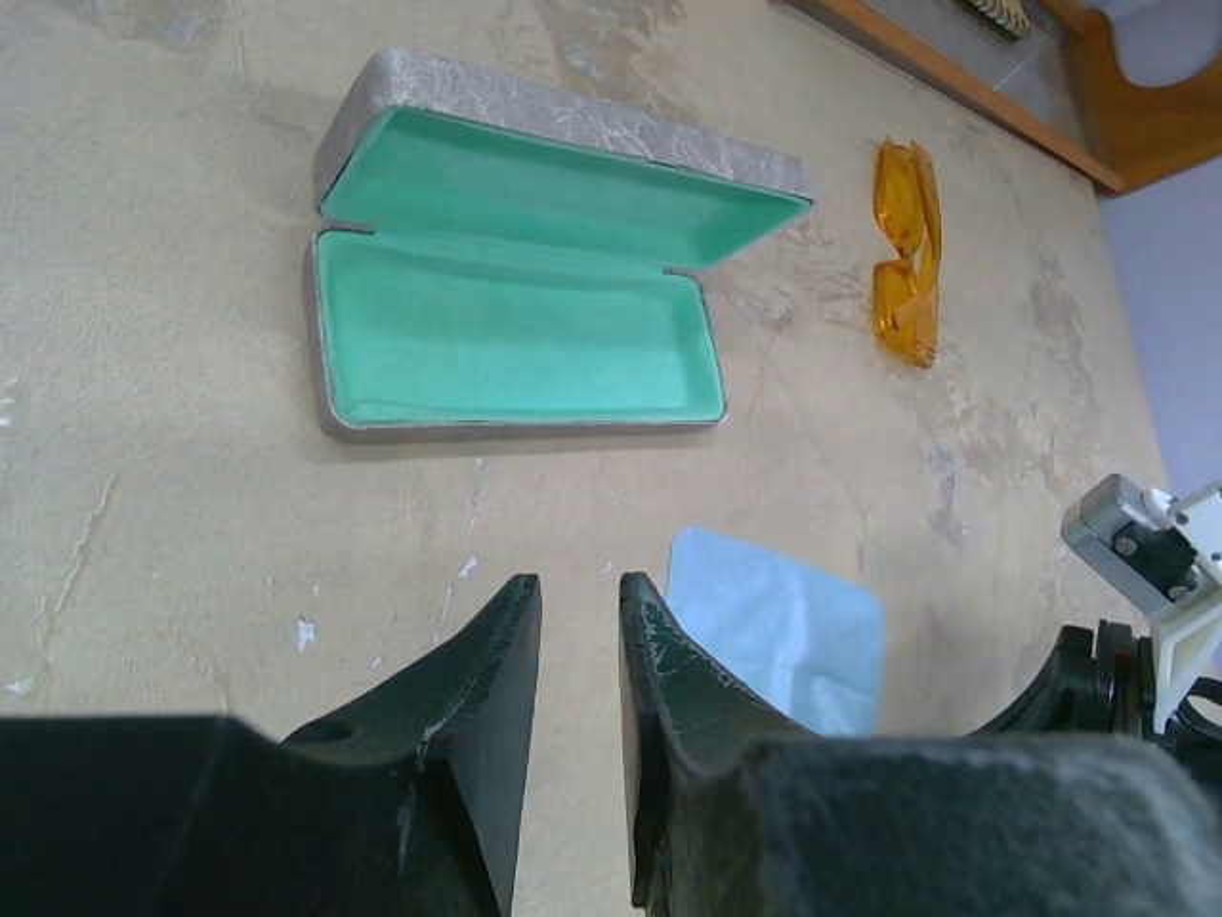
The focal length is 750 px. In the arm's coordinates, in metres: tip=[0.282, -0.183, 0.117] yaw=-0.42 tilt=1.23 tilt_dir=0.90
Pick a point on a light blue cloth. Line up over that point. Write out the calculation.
Light blue cloth: at (799, 631)
Spot straight below the gripper: (401, 631)
Gap right in the picture ≈ 0.179 m
Gap up in the picture ≈ 0.010 m
Picture right, in the arm's axes = (cos(yaw), sin(yaw)) = (cos(-0.42), sin(-0.42)) = (0.913, -0.408)
Picture up, in the arm's axes = (-sin(yaw), cos(yaw)) = (0.408, 0.913)
Move = gap right * picture right + gap up * picture up = 0.179 * (0.913, -0.408) + 0.010 * (0.408, 0.913) = (0.168, -0.064) m
Goal = tip + move = (0.282, -0.183) + (0.168, -0.064) = (0.450, -0.247) m
Distance to move = sqrt(0.168^2 + (-0.064)^2) = 0.180 m
Lined up before moving (within 0.02 m)? 0.180 >= 0.02, so no
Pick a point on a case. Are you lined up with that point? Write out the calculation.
Case: at (516, 237)
Spot straight below the gripper: (401, 631)
Gap right in the picture ≈ 0.019 m
Gap up in the picture ≈ 0.134 m
Picture right, in the arm's axes = (cos(yaw), sin(yaw)) = (cos(-0.42), sin(-0.42)) = (0.913, -0.408)
Picture up, in the arm's axes = (-sin(yaw), cos(yaw)) = (0.408, 0.913)
Move = gap right * picture right + gap up * picture up = 0.019 * (0.913, -0.408) + 0.134 * (0.408, 0.913) = (0.072, 0.115) m
Goal = tip + move = (0.282, -0.183) + (0.072, 0.115) = (0.354, -0.068) m
Distance to move = sqrt(0.072^2 + 0.115^2) = 0.136 m
Lined up (within 0.02 m)? 0.136 >= 0.02, so no
